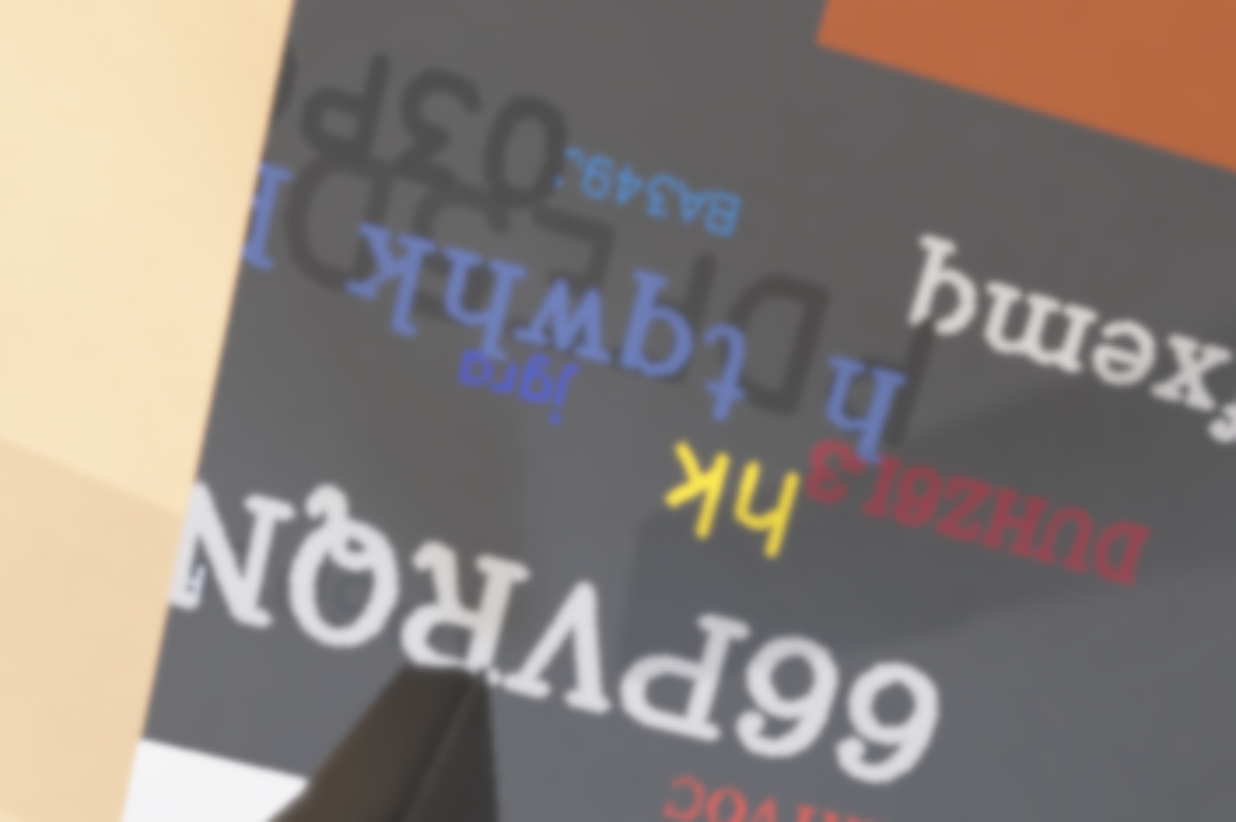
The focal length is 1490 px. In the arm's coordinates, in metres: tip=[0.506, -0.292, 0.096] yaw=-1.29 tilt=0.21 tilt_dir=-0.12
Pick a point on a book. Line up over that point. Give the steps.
Book: at (1027, 480)
Going straight down, the gripper lands at: (981, 676)
Gap right in the picture ≈ 0.003 m
Gap up in the picture ≈ 0.018 m
Picture right, in the arm's axes = (cos(yaw), sin(yaw)) = (cos(-1.29), sin(-1.29)) = (0.277, -0.961)
Picture up, in the arm's axes = (-sin(yaw), cos(yaw)) = (0.961, 0.277)
Move = gap right × picture right + gap up × picture up = 0.003 × (0.277, -0.961) + 0.018 × (0.961, 0.277) = (0.018, 0.002) m
Target = tip + move = (0.506, -0.292) + (0.018, 0.002) = (0.524, -0.290) m
Length of the move = √(0.018² + 0.002²) = 0.018 m
Lined up before moving (within 0.02 m)? 0.018 < 0.02, so yes
